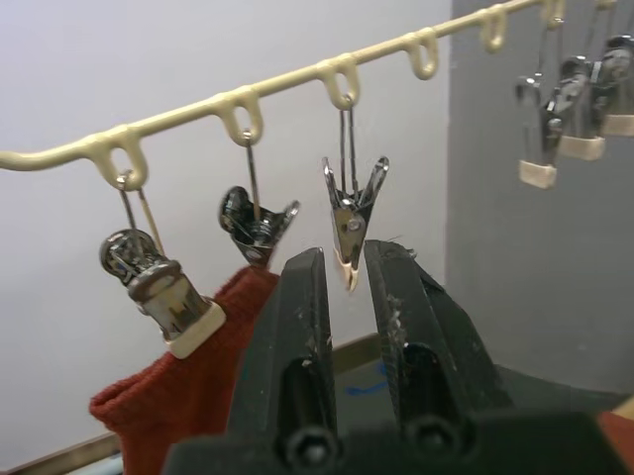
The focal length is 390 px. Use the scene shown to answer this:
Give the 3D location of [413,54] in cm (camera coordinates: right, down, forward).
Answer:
(4.6, -8.7, 18.4)

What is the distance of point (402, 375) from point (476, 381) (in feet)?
0.039

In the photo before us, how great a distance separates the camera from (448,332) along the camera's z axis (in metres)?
0.071

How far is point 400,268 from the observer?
0.279 ft

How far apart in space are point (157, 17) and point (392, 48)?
20.22 inches

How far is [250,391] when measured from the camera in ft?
0.217

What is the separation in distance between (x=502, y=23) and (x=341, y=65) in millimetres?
96

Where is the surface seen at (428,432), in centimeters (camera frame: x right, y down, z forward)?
(1.4, 2.4, 4.8)

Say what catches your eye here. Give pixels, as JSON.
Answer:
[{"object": "rust-red sock", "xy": [189, 411]}]

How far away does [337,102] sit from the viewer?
0.609 ft

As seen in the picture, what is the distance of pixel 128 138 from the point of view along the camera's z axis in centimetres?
14.9

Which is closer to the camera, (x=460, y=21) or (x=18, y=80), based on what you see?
(x=460, y=21)

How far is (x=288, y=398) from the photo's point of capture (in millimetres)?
63

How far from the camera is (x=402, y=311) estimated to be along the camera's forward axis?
0.073 metres

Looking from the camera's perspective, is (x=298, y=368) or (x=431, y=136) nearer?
(x=298, y=368)

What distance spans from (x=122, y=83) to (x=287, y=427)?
64.4 cm

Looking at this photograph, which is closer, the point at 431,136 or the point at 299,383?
the point at 299,383

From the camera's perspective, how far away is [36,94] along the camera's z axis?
0.544 m
